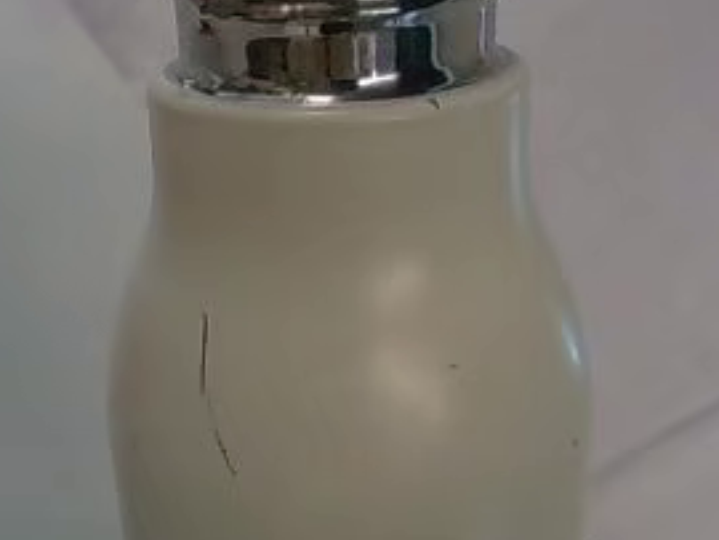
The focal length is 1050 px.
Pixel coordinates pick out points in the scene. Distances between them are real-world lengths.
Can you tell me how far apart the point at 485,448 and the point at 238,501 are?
0.03 meters

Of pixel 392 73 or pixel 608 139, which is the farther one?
pixel 608 139

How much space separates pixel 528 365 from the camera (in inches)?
5.01

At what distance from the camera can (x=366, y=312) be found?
118 mm

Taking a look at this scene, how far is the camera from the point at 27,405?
367mm

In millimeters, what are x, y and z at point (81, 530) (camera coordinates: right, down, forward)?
(-93, 87, 346)

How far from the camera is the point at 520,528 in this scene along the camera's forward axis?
5.18 inches

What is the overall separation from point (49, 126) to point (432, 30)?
42.4 cm

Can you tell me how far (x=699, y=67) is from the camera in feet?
1.70

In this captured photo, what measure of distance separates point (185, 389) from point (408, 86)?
4.4 cm

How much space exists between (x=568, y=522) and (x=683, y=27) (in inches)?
16.94

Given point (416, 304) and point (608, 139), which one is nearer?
point (416, 304)

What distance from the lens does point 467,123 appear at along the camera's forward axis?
4.62 inches

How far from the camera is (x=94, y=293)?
1.444 feet

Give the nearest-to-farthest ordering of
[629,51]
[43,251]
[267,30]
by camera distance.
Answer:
[267,30], [43,251], [629,51]

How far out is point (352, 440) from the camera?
12.0 cm

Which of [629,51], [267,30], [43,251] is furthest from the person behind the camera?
[629,51]

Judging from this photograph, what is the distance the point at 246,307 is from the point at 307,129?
0.072 feet

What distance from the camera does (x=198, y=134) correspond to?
0.384ft

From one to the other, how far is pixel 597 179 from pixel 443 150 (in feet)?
1.45

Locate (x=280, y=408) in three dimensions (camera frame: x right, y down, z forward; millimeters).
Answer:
(-9, 16, 120)

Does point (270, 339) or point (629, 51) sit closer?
point (270, 339)

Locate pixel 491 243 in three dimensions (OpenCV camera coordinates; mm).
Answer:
(15, -3, 123)
